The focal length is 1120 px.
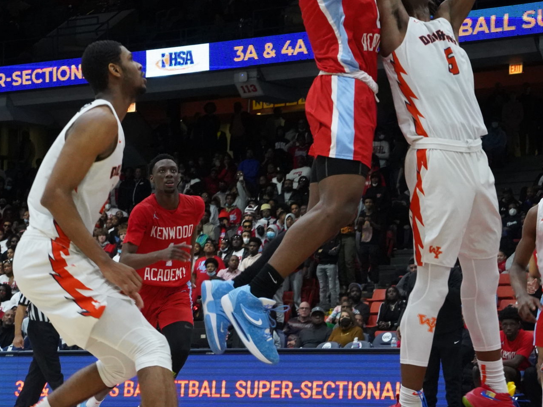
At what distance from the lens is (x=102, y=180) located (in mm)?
4962

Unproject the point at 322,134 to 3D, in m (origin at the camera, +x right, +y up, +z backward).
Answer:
(0.25, 0.34, -5.58)

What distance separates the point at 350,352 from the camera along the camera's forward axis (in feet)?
38.5

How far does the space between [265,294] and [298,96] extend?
17216 mm

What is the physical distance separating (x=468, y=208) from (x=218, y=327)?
138 cm

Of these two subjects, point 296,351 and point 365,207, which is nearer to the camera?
point 296,351

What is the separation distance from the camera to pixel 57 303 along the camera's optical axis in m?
4.92

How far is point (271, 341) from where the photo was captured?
5.60 m

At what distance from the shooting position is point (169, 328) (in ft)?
25.9

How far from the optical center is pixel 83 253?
489 centimetres

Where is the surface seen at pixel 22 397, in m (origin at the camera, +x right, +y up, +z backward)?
(-2.28, -1.78, -10.19)

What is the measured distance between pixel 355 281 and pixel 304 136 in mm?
5707

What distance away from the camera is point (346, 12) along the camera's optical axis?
5.72 metres

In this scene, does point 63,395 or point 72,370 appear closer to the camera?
point 63,395

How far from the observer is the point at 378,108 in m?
23.5

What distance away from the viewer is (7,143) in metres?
30.5

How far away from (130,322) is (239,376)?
7.83m

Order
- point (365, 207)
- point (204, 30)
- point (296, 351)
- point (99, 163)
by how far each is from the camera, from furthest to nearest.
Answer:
1. point (204, 30)
2. point (365, 207)
3. point (296, 351)
4. point (99, 163)

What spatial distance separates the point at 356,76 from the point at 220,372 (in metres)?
7.58

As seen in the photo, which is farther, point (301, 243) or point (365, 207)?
point (365, 207)

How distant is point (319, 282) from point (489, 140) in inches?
192

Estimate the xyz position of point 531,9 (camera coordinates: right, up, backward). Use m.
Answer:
(4.24, 3.16, -18.48)

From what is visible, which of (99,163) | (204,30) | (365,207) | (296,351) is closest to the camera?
(99,163)
